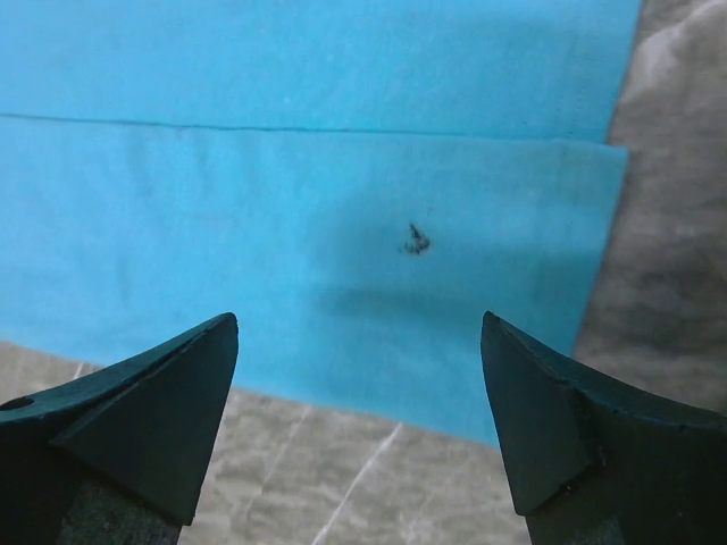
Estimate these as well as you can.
From the look of it, the teal cloth near (142,232) is 0.204m from the camera.
To reach the teal cloth near (142,232), the hand has to go left.
